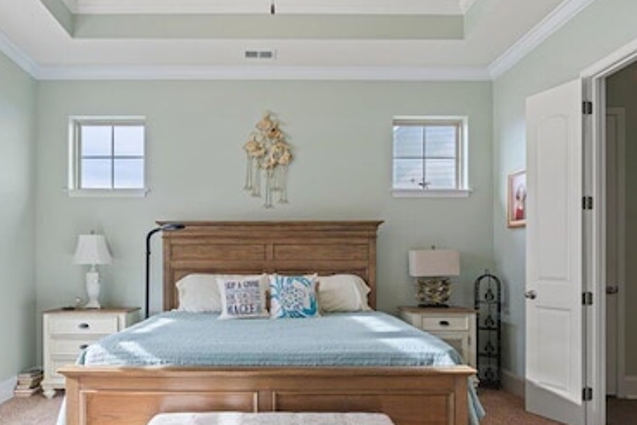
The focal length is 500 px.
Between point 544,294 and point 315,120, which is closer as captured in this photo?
point 544,294

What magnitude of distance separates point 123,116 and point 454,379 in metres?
3.86

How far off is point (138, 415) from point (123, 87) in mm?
3446

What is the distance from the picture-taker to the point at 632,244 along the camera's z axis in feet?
15.0

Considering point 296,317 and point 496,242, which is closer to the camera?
point 296,317

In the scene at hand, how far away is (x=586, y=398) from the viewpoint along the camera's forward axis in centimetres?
359

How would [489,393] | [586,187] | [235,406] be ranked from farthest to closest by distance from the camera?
[489,393] > [586,187] > [235,406]

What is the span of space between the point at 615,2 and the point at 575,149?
0.93m

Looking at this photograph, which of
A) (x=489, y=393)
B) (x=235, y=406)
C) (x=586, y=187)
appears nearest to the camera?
(x=235, y=406)

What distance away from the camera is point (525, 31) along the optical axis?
449cm

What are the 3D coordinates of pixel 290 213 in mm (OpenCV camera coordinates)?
(-283, 22, 4899)

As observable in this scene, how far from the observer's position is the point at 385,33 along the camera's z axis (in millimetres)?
4478

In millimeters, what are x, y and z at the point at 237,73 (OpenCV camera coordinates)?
(-797, -1313, 4930)

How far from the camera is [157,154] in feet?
15.8

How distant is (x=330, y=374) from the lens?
2.50 metres

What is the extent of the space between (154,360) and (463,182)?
3693mm

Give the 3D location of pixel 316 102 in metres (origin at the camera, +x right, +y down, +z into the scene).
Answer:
(-0.04, -1.04, 5.02)

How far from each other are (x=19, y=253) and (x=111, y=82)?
1.83m

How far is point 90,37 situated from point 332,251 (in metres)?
2.77

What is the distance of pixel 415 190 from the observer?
5073mm

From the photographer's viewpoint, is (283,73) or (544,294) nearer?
(544,294)

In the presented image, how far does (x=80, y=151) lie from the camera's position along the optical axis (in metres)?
4.86

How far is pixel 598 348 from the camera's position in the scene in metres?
3.61
